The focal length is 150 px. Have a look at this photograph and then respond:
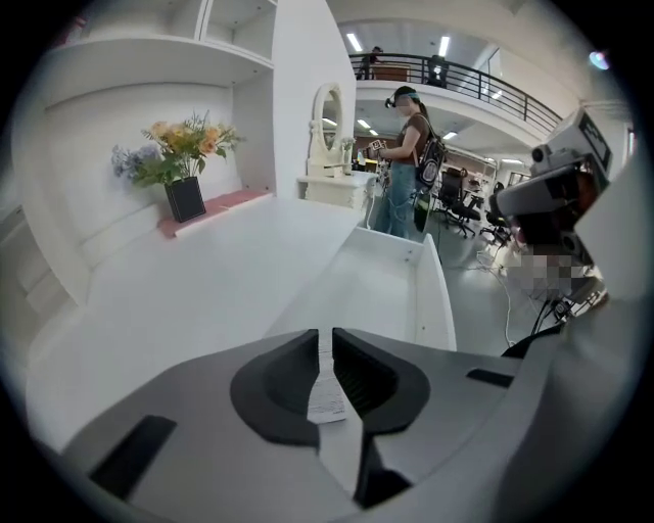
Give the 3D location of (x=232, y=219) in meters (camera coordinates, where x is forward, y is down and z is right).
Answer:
(0.412, -0.117, -0.279)

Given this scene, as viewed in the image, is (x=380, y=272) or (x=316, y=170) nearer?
(x=380, y=272)

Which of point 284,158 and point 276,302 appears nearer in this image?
point 276,302

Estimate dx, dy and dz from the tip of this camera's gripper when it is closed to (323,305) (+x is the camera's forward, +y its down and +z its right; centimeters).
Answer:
(22.8, 5.4, -1.4)

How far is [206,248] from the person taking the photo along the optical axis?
0.945 feet

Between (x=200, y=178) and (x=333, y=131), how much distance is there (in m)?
1.461

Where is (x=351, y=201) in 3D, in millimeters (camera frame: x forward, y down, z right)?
(1022, -391, 173)

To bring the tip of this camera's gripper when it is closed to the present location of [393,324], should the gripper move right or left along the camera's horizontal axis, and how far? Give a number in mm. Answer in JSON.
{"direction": "right", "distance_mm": 139}

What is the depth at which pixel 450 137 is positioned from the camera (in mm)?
3083

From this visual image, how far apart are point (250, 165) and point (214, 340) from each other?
0.684 m

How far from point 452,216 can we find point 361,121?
3.501 meters

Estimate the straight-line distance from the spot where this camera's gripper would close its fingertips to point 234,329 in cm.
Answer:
13.6

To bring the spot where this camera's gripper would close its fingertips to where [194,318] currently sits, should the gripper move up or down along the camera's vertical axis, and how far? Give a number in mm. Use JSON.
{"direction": "down", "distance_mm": 28}

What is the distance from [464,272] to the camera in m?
1.572

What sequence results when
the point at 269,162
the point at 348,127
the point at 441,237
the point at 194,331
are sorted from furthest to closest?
the point at 441,237 → the point at 348,127 → the point at 269,162 → the point at 194,331

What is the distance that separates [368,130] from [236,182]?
4.660 meters

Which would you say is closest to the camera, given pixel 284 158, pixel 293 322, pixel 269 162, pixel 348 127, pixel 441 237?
pixel 293 322

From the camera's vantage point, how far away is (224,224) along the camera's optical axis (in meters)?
0.383

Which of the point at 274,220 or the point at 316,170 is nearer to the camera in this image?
the point at 274,220

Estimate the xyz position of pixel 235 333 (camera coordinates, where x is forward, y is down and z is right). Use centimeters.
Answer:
(15.9, 9.1, -10.9)

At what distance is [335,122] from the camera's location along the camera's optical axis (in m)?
1.292

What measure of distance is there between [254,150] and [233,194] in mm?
207

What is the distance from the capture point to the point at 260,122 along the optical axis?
448 mm

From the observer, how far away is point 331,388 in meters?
0.194

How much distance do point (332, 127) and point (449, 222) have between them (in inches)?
114.73

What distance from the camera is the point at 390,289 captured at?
1.263ft

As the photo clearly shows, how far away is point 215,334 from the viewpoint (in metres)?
0.153
